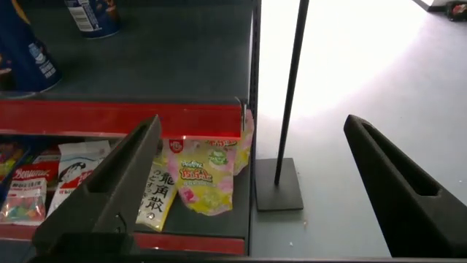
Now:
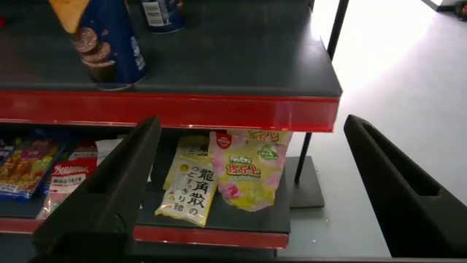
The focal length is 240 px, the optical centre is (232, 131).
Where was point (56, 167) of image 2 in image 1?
[17, 171]
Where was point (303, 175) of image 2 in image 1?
[282, 177]
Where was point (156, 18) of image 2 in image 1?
[84, 23]
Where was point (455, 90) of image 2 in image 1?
[442, 91]
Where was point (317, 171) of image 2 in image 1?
[297, 173]
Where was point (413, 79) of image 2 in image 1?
[400, 79]
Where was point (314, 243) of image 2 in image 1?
[291, 246]
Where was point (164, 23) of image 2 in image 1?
[94, 28]
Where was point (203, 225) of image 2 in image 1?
[159, 229]
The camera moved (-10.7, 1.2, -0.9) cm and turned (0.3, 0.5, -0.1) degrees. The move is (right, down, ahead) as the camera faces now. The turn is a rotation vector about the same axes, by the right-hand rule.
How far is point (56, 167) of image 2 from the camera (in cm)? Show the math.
Same point in image 1: (17, 171)
Lens distortion: small
Without the rotation = (17, 171) rotated by (-0.3, -0.5, 0.1) degrees = (13, 172)
Shift in x = 13 − 56 = -43 px
Pixels from centre = 13 − 232 = -219 px
Depth = (focal length × move right − pixels from centre × move ahead) ÷ shift = (240 × (-10.7) − (-219) × (-0.9)) ÷ (-43) = (-2568 − 197.1) ÷ (-43) = -2765.1 ÷ (-43) = 64.3 cm
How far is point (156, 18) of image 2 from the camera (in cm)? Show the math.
Same point in image 1: (84, 23)
Lens distortion: small
Without the rotation = (84, 23) rotated by (-0.3, -0.5, 0.1) degrees = (82, 24)
Shift in x = 82 − 156 = -74 px
Pixels from centre = 82 − 232 = -150 px
Depth = (focal length × move right − pixels from centre × move ahead) ÷ shift = (240 × (-10.7) − (-150) × (-0.9)) ÷ (-74) = (-2568 − 135) ÷ (-74) = -2703 ÷ (-74) = 36.5 cm
